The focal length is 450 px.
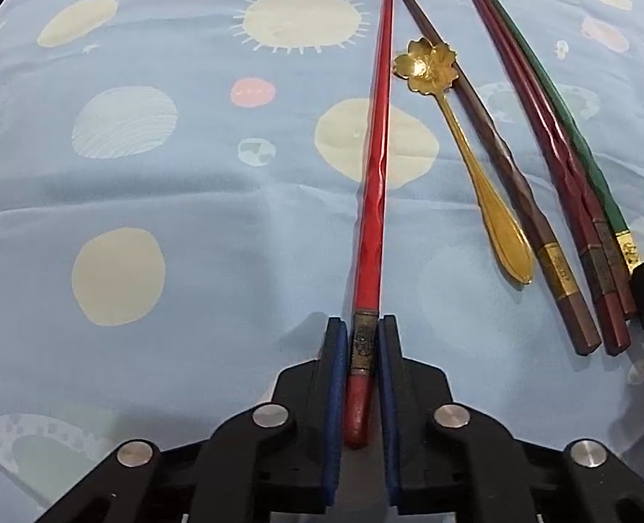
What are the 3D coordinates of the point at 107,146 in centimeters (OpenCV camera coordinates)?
(-8.8, -4.4, 16.1)

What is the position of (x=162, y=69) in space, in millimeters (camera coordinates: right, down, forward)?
(-76, -87, 184)

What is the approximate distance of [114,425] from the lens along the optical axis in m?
0.11

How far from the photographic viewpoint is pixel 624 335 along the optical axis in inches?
4.83

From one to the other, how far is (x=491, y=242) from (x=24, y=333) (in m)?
0.16

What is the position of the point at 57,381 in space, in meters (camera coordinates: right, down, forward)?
(-0.083, 0.039, 0.118)

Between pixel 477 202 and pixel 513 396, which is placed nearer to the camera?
pixel 513 396

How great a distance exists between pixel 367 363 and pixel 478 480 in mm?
64

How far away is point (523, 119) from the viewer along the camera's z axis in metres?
0.17

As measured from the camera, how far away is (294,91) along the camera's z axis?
0.581ft

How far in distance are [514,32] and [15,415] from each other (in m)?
0.28

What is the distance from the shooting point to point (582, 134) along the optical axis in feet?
0.56

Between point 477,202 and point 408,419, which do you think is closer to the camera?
point 408,419

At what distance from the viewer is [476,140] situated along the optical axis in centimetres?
16.7

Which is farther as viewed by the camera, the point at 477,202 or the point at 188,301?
the point at 477,202

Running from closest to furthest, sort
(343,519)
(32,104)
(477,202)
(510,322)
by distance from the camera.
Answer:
(343,519)
(510,322)
(477,202)
(32,104)

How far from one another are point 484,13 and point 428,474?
0.24m

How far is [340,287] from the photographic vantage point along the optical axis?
13.6 centimetres

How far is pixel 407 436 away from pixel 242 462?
0.097 feet

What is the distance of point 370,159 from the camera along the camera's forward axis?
0.523 feet

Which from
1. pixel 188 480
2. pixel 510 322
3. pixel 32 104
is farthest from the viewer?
pixel 32 104

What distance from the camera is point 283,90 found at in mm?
177

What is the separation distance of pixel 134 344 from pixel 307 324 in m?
0.05
